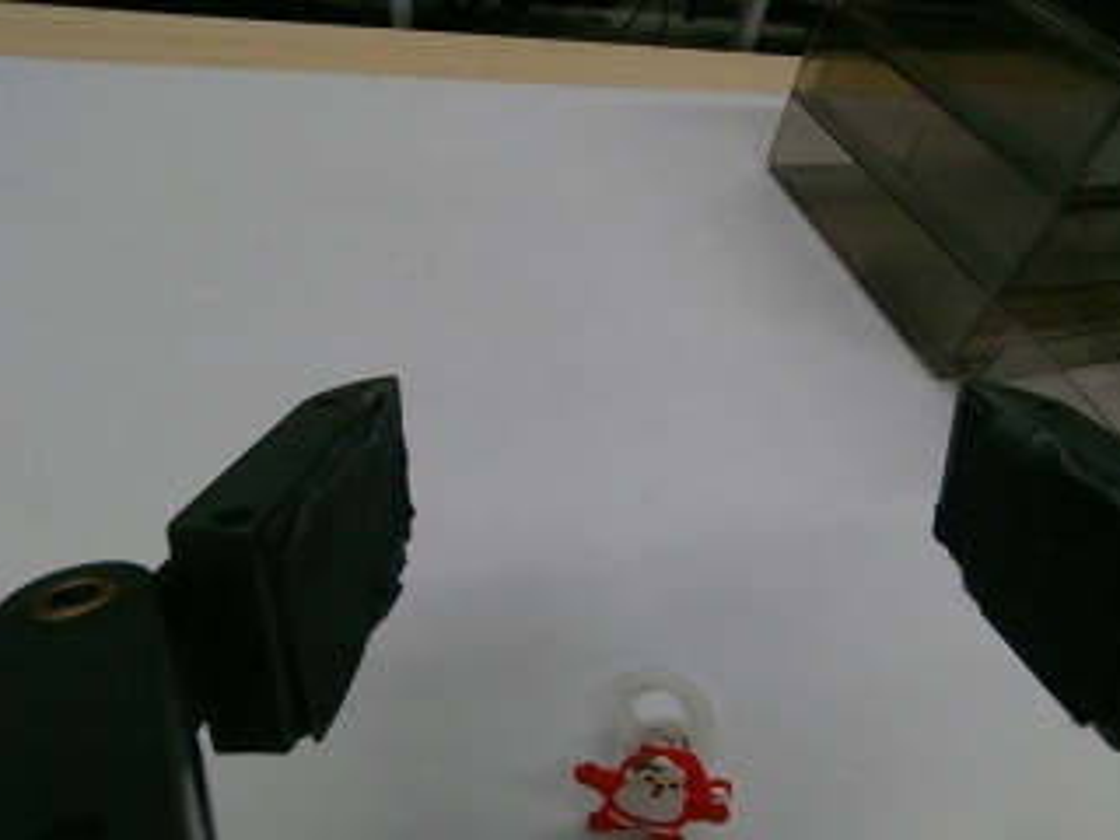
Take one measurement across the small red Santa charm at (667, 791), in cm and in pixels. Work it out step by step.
Real size ≈ 2.4 cm
Edge pixels: (600, 791), (729, 791)
Size in the image = 729 − 600 = 129 px
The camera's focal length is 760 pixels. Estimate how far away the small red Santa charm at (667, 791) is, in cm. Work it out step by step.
Distance from the camera = focal length × real size / size in the image = 760 × 2.4 / 129 = 14.1 cm
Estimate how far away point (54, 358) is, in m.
0.194
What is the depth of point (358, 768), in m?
0.144
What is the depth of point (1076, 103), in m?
0.199
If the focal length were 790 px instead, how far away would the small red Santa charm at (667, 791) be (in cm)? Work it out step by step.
Distance from the camera = focal length × real size / size in the image = 790 × 2.4 / 129 = 14.7 cm
